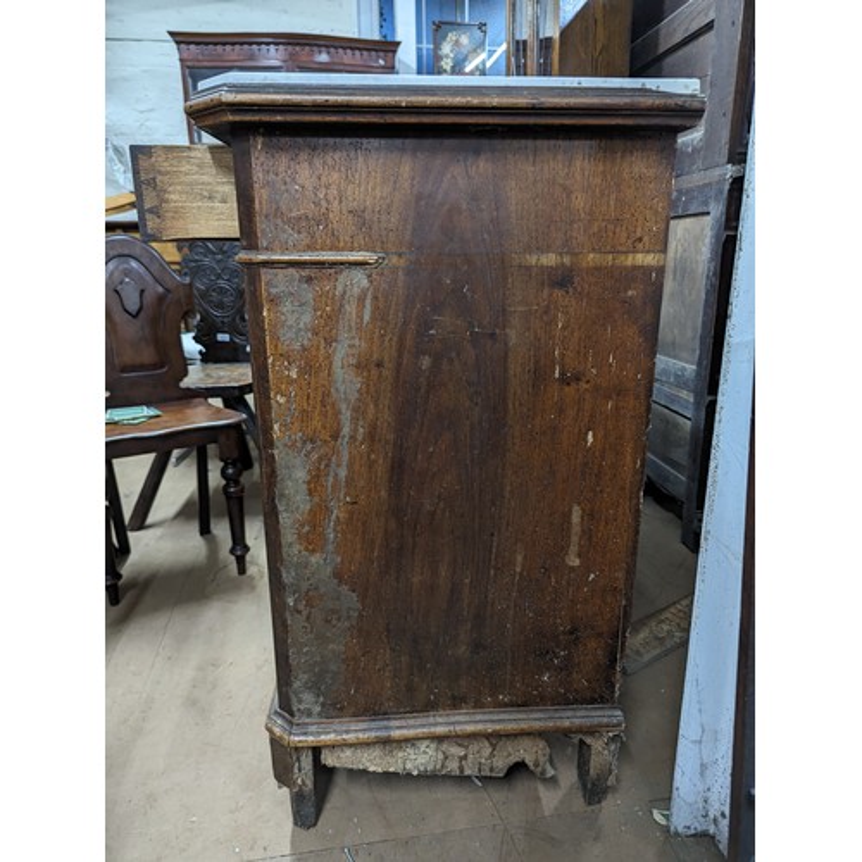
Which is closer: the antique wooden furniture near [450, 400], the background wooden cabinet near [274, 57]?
In the comparison between the antique wooden furniture near [450, 400] and the background wooden cabinet near [274, 57], the closer to the camera is the antique wooden furniture.
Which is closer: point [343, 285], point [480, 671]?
In the comparison between point [343, 285] and point [480, 671], the closer to the camera is point [343, 285].
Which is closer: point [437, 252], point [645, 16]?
In the comparison between point [437, 252] and point [645, 16], the closer to the camera is point [437, 252].
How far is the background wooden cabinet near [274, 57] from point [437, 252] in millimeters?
Point [437, 252] lies at a distance from the background wooden cabinet near [274, 57] of about 2895 millimetres.
